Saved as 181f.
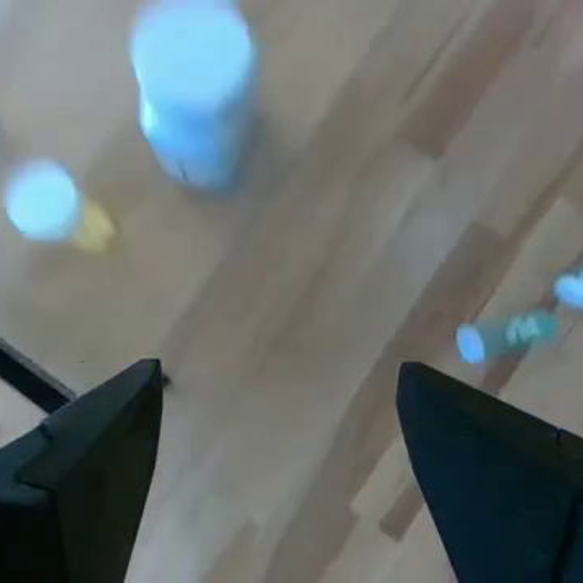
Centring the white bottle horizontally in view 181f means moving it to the right.
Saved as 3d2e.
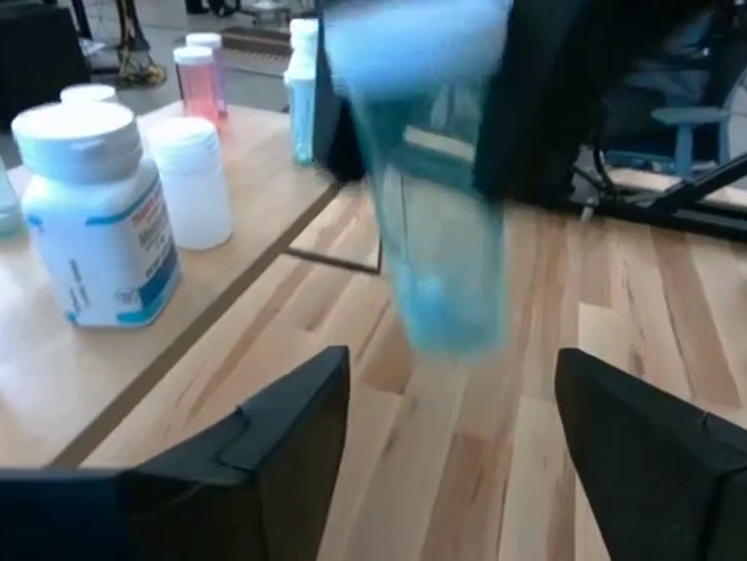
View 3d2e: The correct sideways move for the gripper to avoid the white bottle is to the right.
